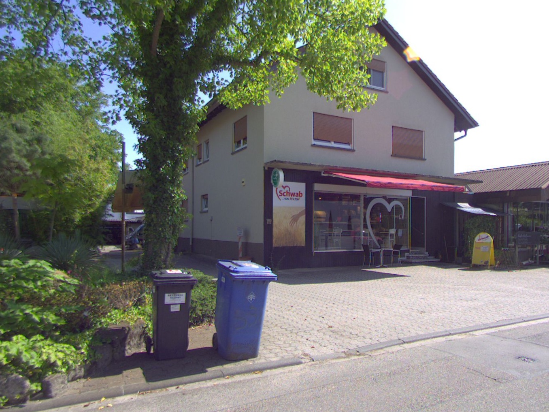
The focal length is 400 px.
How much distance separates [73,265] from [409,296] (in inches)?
276

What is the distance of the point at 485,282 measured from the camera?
1109 centimetres

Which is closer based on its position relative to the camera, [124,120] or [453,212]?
[124,120]

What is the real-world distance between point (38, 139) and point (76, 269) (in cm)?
1309

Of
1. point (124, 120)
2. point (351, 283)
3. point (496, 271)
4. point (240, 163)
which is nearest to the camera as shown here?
point (124, 120)

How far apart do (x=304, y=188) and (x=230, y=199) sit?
347cm

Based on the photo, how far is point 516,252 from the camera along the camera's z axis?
18183mm

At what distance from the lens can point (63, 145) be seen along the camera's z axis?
61.7 feet

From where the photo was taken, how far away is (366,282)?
10921 mm

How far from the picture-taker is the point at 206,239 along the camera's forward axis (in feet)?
64.2

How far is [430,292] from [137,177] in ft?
23.8

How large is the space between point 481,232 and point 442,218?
2.88m

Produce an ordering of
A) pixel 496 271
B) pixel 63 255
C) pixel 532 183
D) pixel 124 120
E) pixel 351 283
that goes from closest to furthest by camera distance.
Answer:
pixel 63 255 → pixel 124 120 → pixel 351 283 → pixel 496 271 → pixel 532 183

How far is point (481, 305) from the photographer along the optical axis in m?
8.07

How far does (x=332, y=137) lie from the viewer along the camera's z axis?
15.7 meters

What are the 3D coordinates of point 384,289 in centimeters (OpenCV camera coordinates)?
(282, 204, 1003)

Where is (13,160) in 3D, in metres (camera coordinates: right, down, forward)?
(-10.28, -1.70, 16.07)

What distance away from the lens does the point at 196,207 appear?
69.7ft

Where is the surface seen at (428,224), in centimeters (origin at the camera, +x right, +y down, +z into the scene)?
(703, 79, 1797)

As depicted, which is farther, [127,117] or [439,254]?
[439,254]

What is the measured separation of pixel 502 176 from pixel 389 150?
6.97 meters

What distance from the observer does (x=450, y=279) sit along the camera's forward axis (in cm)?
1187

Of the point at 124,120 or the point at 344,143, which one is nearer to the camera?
the point at 124,120
